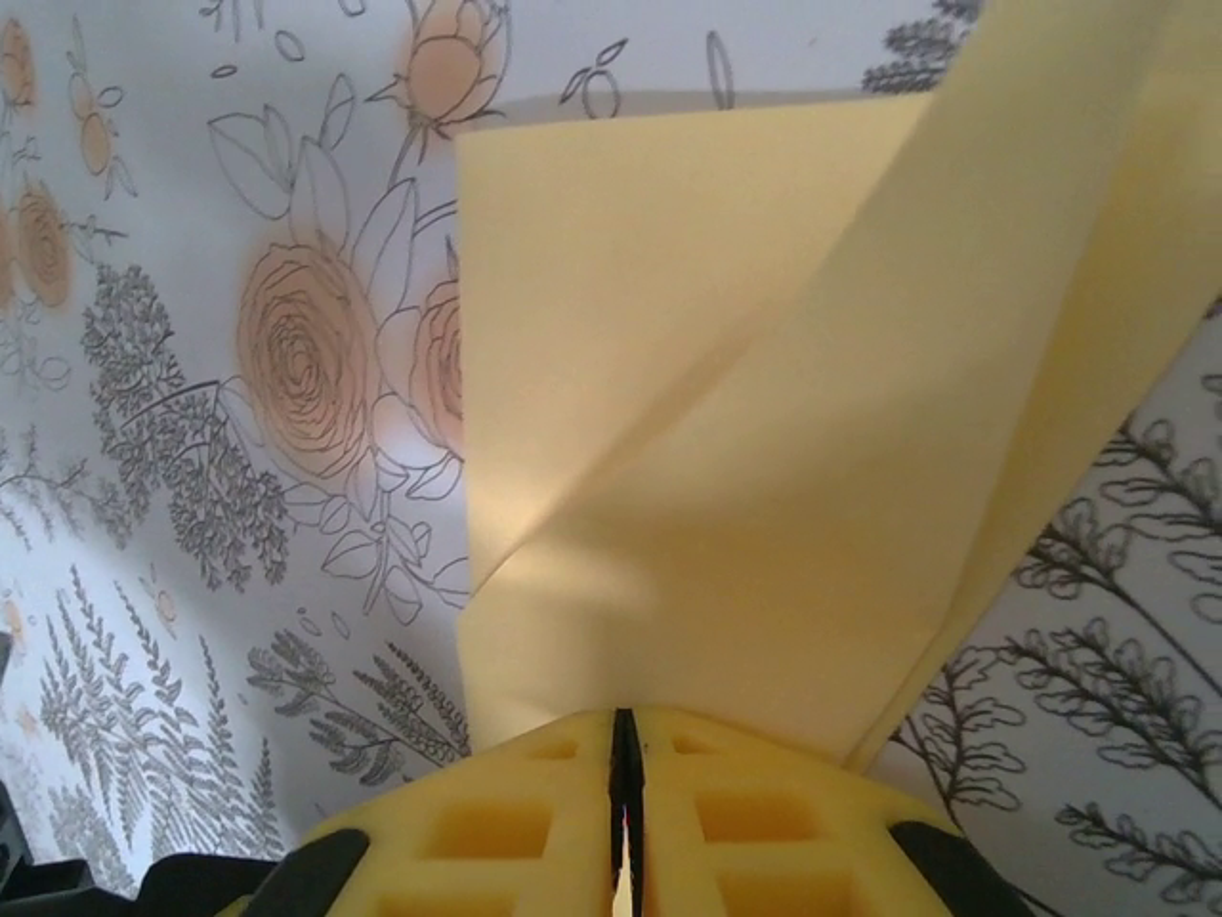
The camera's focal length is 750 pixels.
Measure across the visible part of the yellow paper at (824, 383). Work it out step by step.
Real size ≈ 7.6 cm
Edge pixels: (464, 383), (1150, 383)
Size in pixels = 1150 - 464 = 686 px
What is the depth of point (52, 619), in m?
0.228
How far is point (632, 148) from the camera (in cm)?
8.0
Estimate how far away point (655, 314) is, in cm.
8.3
